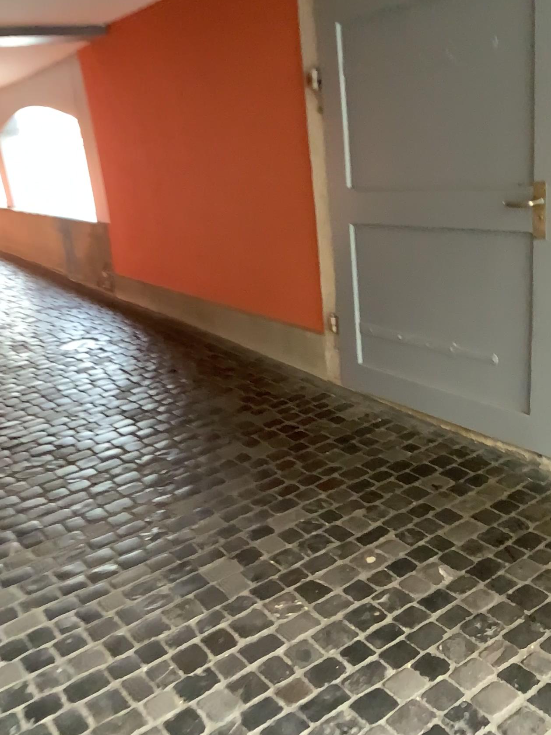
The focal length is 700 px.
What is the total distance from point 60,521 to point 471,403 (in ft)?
5.65

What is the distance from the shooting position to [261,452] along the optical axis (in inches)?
121

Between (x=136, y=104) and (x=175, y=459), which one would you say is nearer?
(x=175, y=459)

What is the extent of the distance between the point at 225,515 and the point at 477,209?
1499 millimetres

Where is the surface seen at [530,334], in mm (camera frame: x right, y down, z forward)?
(953, -123, 2611)

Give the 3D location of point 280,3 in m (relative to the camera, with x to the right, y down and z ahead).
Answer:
(0.03, -1.73, 3.33)

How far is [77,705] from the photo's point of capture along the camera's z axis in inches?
71.7

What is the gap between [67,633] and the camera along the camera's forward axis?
2085 millimetres

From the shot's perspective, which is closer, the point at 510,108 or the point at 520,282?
the point at 510,108

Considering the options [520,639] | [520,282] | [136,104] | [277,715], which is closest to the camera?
[277,715]

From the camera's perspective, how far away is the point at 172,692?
183 cm

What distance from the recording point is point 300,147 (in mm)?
3519

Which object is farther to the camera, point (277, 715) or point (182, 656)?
point (182, 656)

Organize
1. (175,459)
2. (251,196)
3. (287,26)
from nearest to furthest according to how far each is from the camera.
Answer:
(175,459) < (287,26) < (251,196)

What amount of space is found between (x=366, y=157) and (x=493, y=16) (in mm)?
835

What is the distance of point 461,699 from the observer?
1723 mm

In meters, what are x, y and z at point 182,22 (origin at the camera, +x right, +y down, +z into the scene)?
(-0.54, -2.00, 4.09)

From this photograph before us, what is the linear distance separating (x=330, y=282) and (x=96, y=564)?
1.84 metres

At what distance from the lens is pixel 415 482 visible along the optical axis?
8.92 feet

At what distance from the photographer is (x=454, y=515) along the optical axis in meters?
2.49

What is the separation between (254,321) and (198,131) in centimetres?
120

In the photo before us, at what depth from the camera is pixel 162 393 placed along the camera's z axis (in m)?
3.82

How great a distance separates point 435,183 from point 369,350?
928 mm
